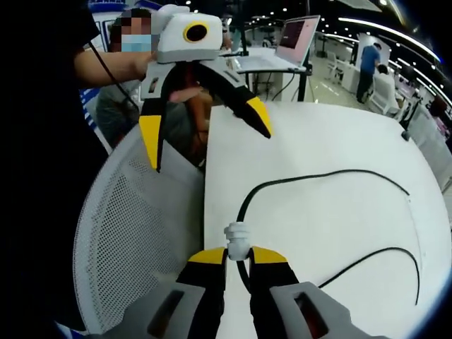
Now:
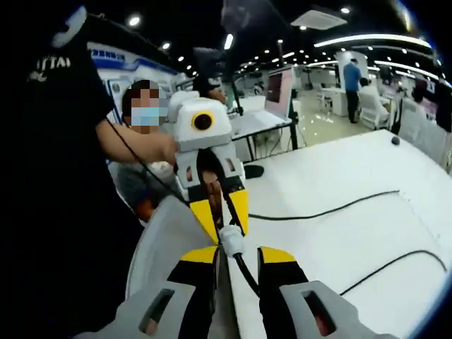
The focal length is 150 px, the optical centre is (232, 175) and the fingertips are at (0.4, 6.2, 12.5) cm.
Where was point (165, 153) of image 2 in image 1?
[138, 65]
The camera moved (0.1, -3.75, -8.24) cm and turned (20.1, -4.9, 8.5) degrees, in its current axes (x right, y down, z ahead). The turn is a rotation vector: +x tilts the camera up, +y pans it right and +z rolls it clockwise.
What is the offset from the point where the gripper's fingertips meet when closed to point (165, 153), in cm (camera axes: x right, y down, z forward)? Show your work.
Match in image 1: (138, 65)
Lens distortion: too large to triangulate
Depth by eye ≈ 25.1 cm
Right of the camera ≈ -12.2 cm
Down from the camera ≈ -3.9 cm
From the fingertips = (right, down, depth) - fingertips = (-12.2, -3.9, 25.1) - (0.4, 6.2, 12.5) = (-12.6, -10.1, 12.6) cm
Would the fingertips close on that exact spot? no
